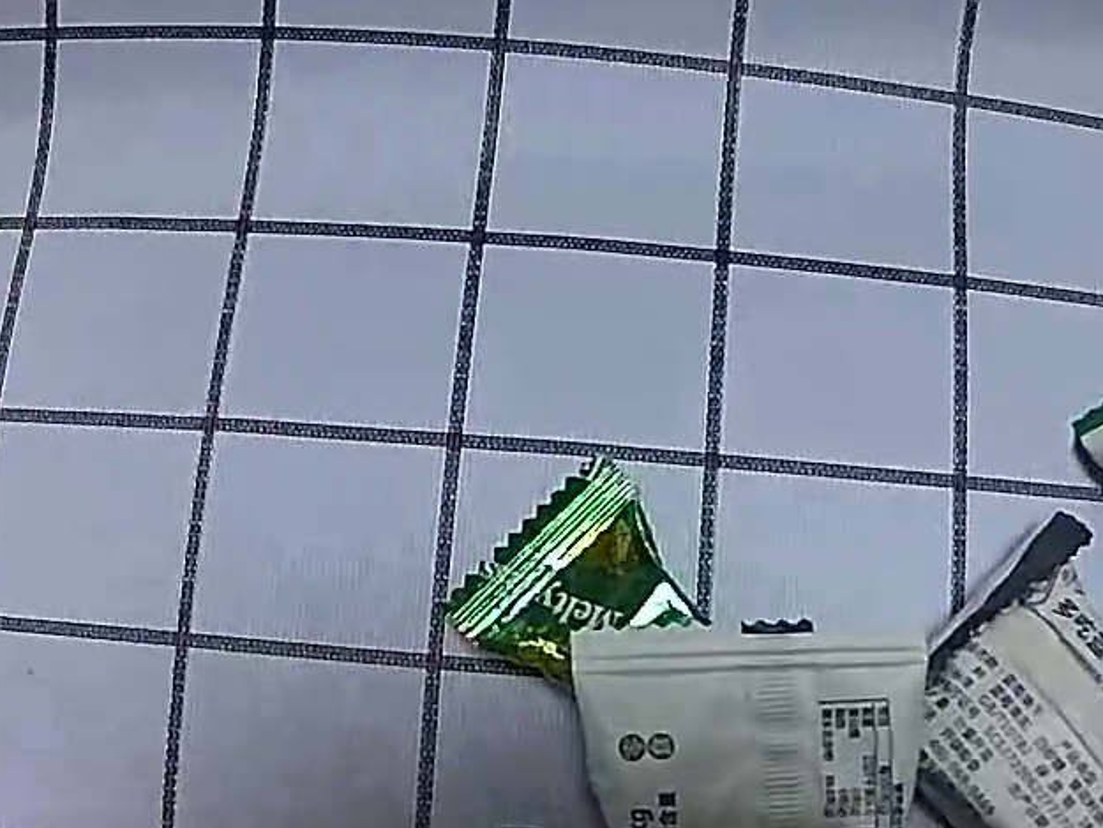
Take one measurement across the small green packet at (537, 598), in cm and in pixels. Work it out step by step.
True size: about 3.2 cm
Edge pixels: (463, 638), (653, 537)
Size in pixels = sqrt((653 - 463)^2 + (638 - 537)^2) = 215 px
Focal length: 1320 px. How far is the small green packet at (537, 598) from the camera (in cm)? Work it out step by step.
Depth = focal length * true size / size in pixels = 1320 * 3.2 / 215 = 19.6 cm
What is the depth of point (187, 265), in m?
0.209
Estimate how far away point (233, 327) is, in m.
0.208
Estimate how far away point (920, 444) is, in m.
0.214
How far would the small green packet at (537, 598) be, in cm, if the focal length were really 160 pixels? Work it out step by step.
Depth = focal length * true size / size in pixels = 160 * 3.2 / 215 = 2.4 cm
